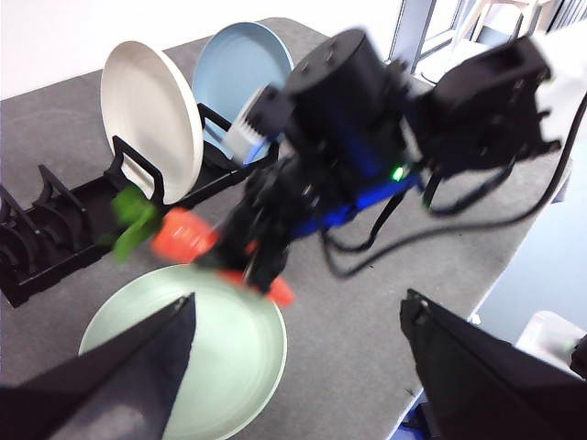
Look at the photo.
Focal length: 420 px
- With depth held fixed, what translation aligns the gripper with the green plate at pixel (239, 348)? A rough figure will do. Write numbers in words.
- Left by six centimetres, down by twenty-one centimetres.
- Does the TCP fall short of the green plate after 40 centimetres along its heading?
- No.
